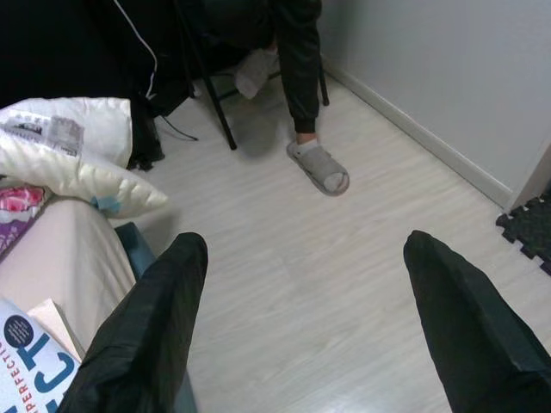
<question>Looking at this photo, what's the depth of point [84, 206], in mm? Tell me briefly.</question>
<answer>Maybe 586 mm.</answer>
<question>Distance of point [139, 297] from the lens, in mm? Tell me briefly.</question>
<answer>Depth: 70 mm.</answer>
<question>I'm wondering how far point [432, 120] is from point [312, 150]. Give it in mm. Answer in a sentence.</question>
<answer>My estimate is 351 mm.</answer>
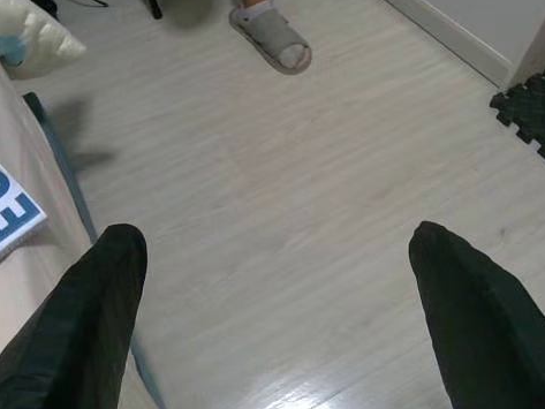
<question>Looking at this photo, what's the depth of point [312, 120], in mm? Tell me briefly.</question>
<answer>Maybe 1000 mm.</answer>
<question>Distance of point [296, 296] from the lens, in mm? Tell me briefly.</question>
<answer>Depth: 799 mm.</answer>
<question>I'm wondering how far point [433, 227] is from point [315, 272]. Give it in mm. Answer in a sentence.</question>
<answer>My estimate is 729 mm.</answer>
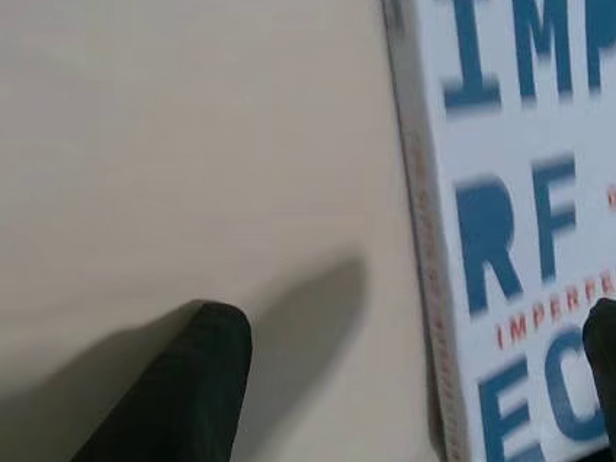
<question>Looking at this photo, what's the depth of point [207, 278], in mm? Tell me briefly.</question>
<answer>Maybe 107 mm.</answer>
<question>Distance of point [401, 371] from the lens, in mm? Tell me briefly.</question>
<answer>Depth: 151 mm.</answer>
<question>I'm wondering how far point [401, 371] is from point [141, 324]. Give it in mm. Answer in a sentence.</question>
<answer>My estimate is 75 mm.</answer>
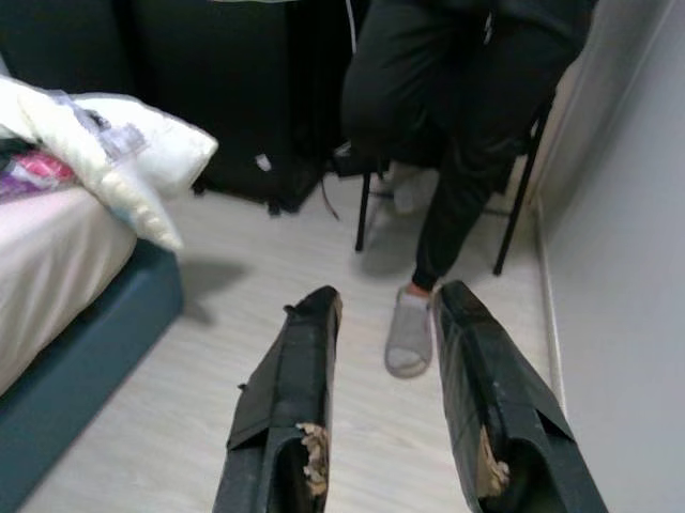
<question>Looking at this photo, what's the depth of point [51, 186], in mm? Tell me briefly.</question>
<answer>Maybe 708 mm.</answer>
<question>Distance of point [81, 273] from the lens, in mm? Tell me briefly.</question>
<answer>Depth: 718 mm.</answer>
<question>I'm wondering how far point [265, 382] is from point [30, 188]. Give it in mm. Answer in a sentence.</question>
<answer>My estimate is 791 mm.</answer>
